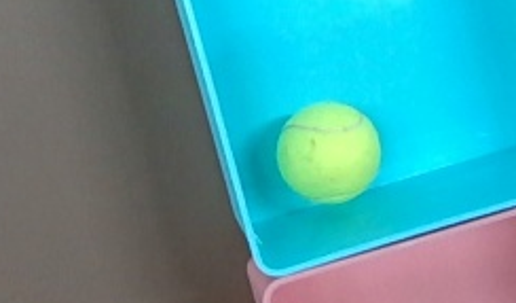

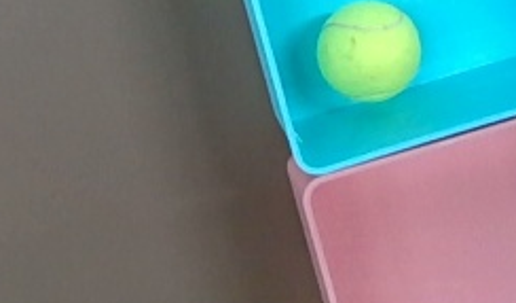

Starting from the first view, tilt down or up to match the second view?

Down

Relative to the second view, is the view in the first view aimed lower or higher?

Higher

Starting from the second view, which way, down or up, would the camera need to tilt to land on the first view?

Up

